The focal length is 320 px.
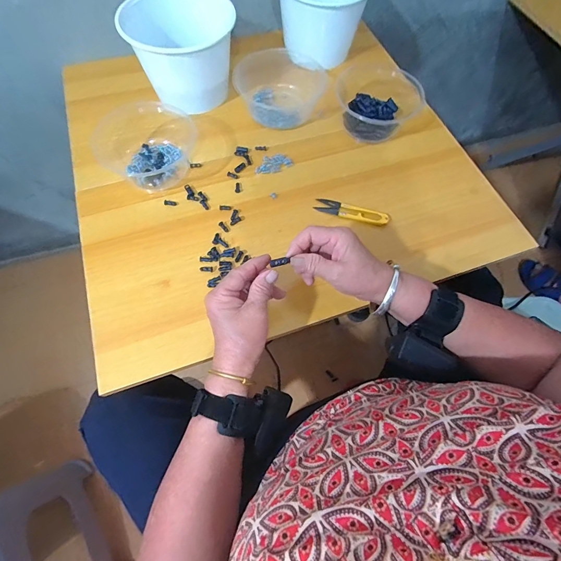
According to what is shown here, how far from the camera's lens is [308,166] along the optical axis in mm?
481

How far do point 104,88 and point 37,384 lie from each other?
0.688m

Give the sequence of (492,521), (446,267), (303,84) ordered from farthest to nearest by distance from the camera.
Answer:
1. (303,84)
2. (446,267)
3. (492,521)

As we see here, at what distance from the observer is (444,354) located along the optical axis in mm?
324

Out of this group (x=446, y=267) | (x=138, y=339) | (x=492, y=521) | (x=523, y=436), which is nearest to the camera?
(x=492, y=521)

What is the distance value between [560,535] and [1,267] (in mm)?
1222

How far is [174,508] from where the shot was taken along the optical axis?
0.259 meters

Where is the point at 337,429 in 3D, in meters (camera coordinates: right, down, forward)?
(0.050, 0.130, 0.280)

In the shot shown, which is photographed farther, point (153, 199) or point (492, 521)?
point (153, 199)

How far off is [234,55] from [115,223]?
40.2 centimetres

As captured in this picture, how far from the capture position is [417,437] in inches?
8.79

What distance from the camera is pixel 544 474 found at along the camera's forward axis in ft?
0.563

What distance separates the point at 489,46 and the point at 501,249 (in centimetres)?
62.9

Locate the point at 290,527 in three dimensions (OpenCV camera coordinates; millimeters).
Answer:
(6, 149, 193)

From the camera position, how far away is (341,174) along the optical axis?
477mm

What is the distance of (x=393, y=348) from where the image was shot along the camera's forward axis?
32.2 centimetres

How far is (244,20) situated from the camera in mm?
586

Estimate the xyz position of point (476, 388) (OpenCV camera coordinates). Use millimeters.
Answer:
(155, 85, 253)

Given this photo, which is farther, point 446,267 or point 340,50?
point 340,50

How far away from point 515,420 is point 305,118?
0.481 meters

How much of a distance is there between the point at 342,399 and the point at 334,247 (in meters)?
0.160

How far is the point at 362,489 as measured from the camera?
204 mm

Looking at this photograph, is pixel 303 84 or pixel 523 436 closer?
pixel 523 436
